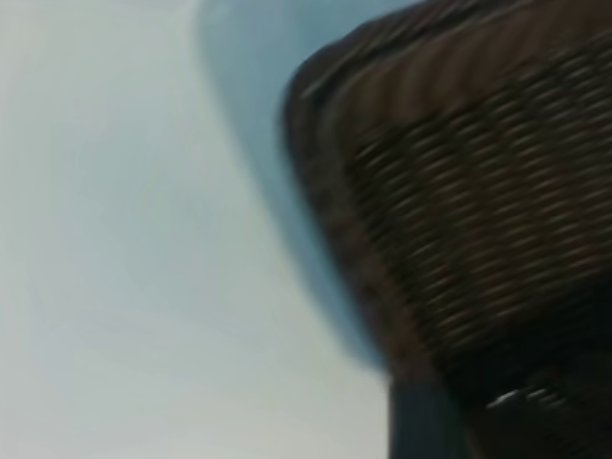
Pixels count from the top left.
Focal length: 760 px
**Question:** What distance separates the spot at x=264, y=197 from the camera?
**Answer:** Seen from the camera, the spot at x=264, y=197 lies at a depth of 13.8 inches.

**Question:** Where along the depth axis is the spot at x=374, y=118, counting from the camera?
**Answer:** The spot at x=374, y=118 lies at roughly 13.7 inches from the camera.

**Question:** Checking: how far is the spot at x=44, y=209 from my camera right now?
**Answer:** The depth of the spot at x=44, y=209 is 13.1 inches.

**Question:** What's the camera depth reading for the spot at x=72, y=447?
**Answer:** Looking through the camera, the spot at x=72, y=447 is about 13.7 inches away.

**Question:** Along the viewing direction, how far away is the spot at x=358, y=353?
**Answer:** The depth of the spot at x=358, y=353 is 14.5 inches.

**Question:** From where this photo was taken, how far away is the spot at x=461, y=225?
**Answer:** From where the picture was taken, the spot at x=461, y=225 is about 14.2 inches away.

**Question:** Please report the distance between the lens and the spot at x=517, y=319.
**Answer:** From where the picture was taken, the spot at x=517, y=319 is about 14.4 inches away.

